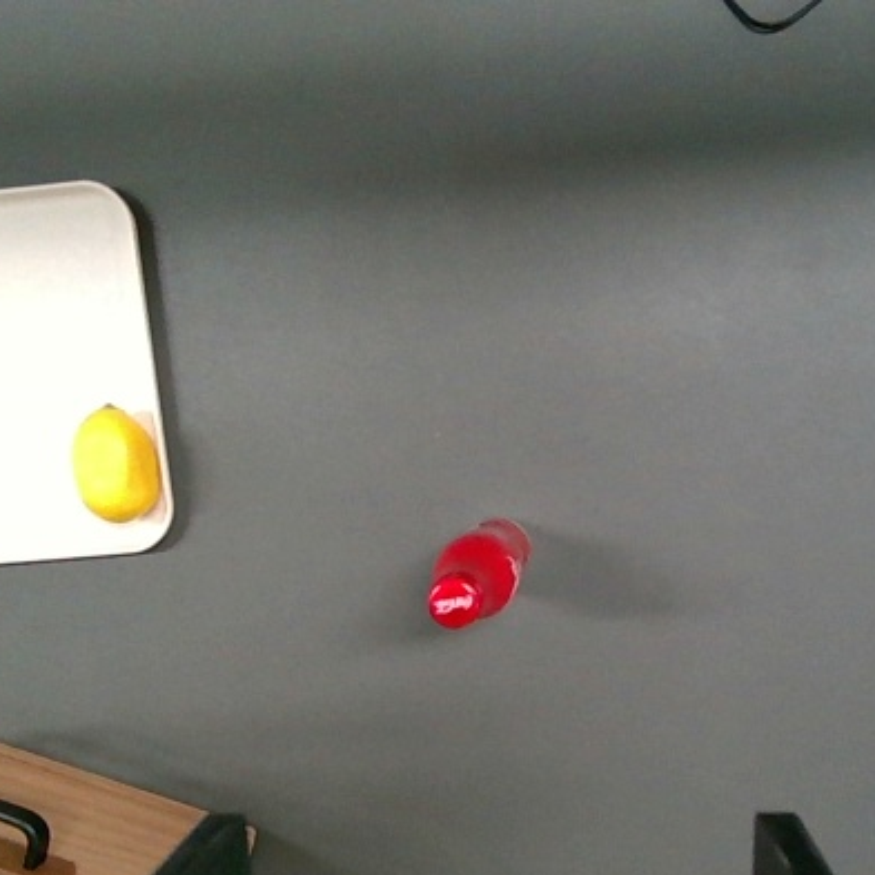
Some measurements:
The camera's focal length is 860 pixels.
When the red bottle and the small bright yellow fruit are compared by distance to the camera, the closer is the red bottle.
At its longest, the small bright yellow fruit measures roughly 0.08 m.
